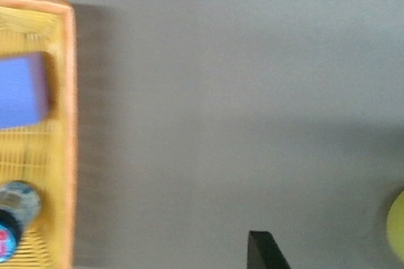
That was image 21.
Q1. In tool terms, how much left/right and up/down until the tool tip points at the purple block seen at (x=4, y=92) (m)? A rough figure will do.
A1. Left by 0.12 metres, up by 0.04 metres

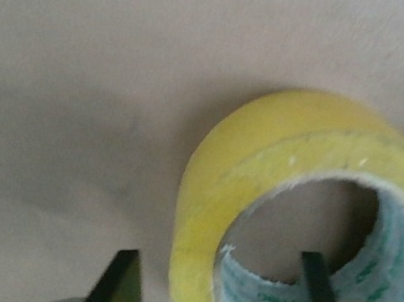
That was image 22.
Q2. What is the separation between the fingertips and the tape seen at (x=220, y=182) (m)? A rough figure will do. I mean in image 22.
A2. 0.05 metres

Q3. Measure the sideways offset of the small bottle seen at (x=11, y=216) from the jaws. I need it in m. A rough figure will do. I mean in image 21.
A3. Left by 0.11 metres

